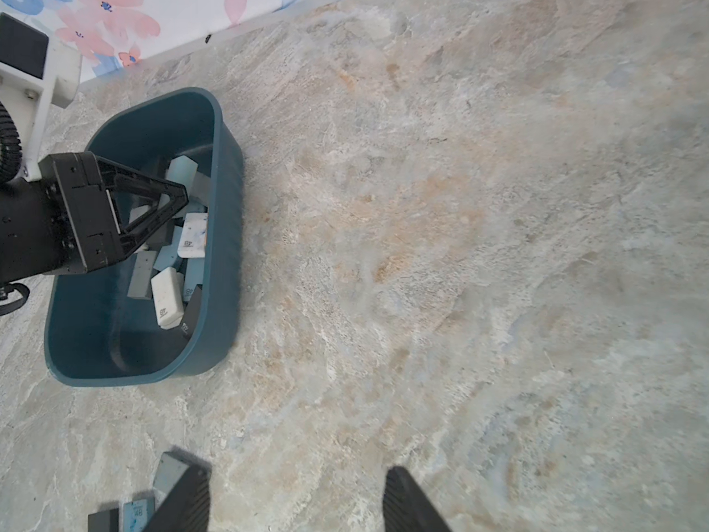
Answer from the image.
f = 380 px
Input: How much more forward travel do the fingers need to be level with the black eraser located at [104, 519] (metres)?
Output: Around 0.131 metres forward.
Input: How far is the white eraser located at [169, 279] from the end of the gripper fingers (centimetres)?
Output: 27.5 centimetres away.
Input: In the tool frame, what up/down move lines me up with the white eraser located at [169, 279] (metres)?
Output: The gripper should go 0.073 metres down.
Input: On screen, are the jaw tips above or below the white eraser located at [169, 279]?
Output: In the image, the jaw tips are below the white eraser located at [169, 279].
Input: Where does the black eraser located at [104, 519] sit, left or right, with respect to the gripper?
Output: Left for the black eraser located at [104, 519].
